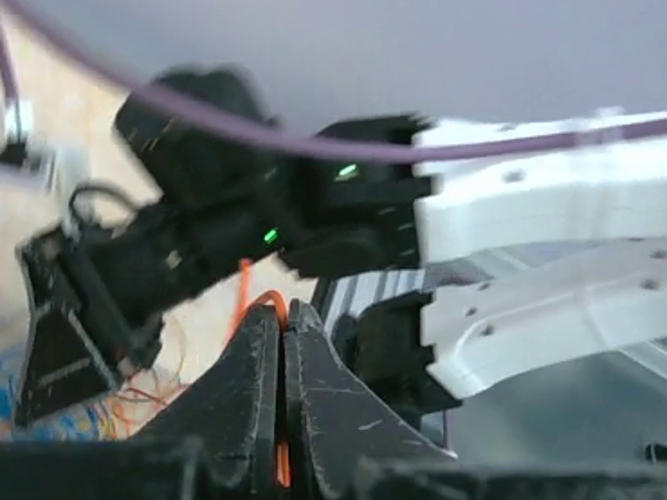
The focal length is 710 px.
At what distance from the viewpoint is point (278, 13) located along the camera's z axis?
69.8 cm

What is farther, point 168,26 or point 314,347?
point 168,26

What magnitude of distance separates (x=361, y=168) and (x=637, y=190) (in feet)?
0.435

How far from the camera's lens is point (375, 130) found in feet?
1.241

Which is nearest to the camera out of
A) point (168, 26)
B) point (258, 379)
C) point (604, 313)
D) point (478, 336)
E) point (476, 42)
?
point (258, 379)

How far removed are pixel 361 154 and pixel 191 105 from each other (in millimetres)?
87

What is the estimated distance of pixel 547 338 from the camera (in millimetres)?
453

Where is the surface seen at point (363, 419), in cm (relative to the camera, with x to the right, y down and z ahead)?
(0.3, 2.0, 8.6)

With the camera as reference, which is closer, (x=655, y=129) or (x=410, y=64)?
(x=655, y=129)

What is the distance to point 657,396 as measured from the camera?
0.852 metres

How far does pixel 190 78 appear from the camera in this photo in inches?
14.06

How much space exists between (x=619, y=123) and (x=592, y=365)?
52.5 centimetres

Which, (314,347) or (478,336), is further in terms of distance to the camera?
(478,336)

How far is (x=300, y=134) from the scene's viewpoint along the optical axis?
79.9 centimetres

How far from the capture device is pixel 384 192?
35.5 centimetres

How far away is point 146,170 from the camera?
1.165ft

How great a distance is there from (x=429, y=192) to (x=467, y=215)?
0.91 inches

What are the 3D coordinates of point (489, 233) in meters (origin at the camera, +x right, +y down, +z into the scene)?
(0.079, -0.009, 0.369)

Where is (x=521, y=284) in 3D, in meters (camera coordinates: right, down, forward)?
(0.122, 0.022, 0.470)

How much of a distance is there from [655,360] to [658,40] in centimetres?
41.4

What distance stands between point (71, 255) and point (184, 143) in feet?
0.321

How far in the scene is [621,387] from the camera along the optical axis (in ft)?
2.720

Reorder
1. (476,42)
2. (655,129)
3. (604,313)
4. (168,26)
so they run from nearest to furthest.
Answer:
(655,129)
(604,313)
(476,42)
(168,26)
